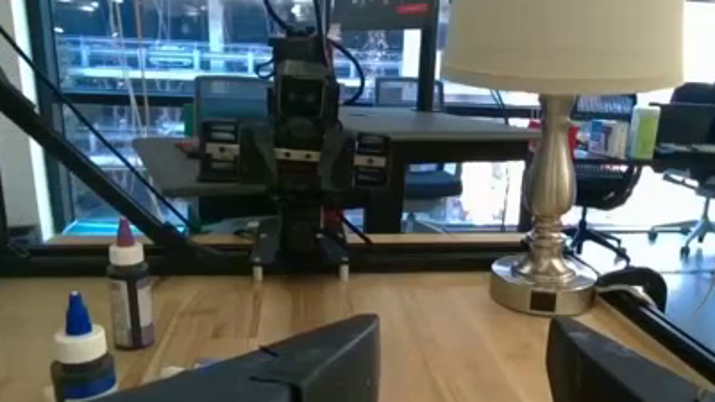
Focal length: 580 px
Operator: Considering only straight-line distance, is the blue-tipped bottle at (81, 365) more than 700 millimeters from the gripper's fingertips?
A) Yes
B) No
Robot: B
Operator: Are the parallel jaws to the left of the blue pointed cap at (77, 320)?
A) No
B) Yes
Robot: A
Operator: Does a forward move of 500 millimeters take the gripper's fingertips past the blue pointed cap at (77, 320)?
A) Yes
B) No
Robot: A
